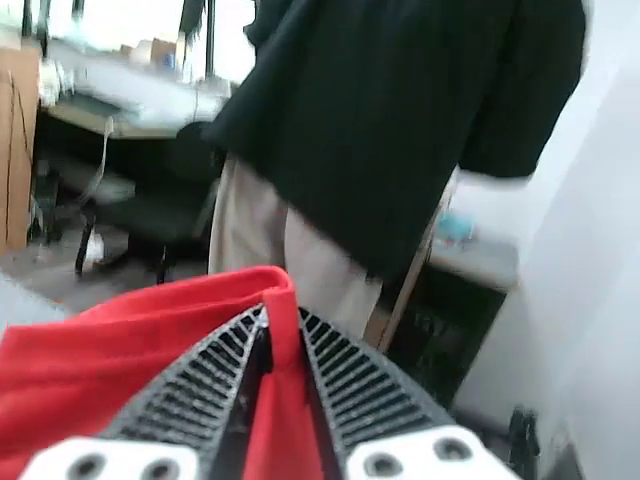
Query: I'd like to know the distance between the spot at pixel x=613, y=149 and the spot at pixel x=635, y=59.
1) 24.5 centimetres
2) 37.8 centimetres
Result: 1
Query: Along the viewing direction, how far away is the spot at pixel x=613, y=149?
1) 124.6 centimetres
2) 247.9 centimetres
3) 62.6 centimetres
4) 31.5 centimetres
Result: 1
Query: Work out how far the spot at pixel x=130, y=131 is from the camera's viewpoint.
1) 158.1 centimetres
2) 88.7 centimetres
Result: 1
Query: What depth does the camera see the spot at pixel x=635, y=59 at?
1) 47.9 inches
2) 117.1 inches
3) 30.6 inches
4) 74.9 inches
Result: 1
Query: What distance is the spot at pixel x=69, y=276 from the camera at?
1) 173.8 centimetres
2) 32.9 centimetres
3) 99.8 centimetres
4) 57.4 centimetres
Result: 1
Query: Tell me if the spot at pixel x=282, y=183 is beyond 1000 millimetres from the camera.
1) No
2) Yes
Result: 1
